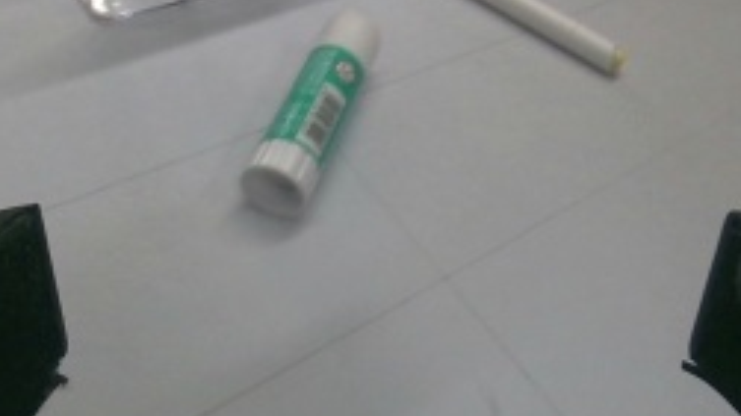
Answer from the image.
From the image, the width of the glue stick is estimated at 2 centimetres.
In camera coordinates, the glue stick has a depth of 23 centimetres.
